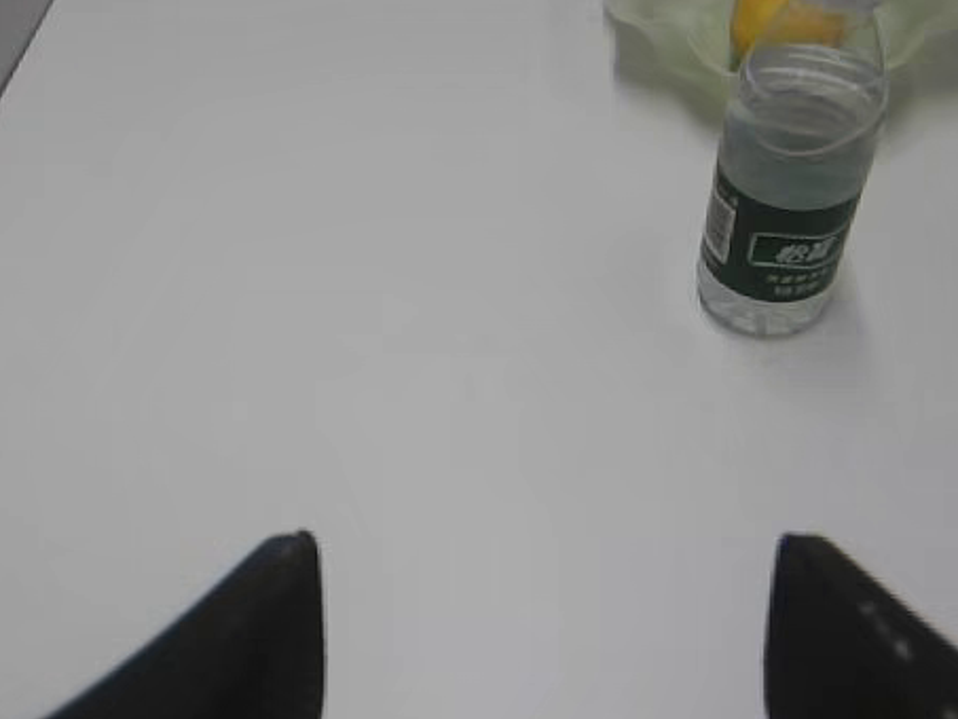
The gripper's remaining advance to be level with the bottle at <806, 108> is 26.9 centimetres.
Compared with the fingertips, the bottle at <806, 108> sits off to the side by 9.6 centimetres to the right.
